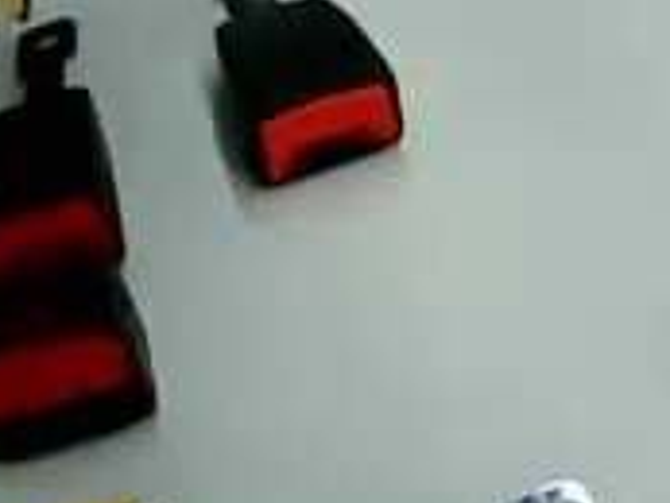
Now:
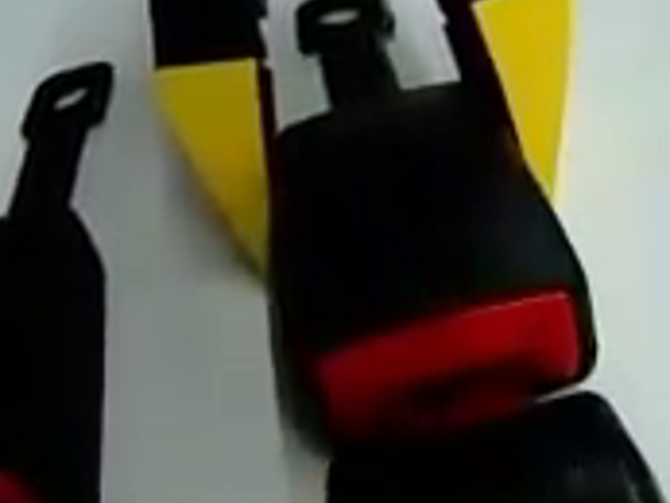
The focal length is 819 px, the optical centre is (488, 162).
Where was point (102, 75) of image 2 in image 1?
[66, 26]
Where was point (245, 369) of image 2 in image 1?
[207, 167]
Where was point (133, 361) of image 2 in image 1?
[132, 176]
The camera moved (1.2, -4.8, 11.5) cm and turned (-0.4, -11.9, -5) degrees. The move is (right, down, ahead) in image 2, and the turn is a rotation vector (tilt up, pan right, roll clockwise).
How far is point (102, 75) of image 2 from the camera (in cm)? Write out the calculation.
Same point in image 1: (66, 26)
Lens distortion: too large to triangulate
Depth: about 23.2 cm
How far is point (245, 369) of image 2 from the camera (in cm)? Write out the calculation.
Same point in image 1: (207, 167)
Lens distortion: too large to triangulate
Depth: about 15.7 cm
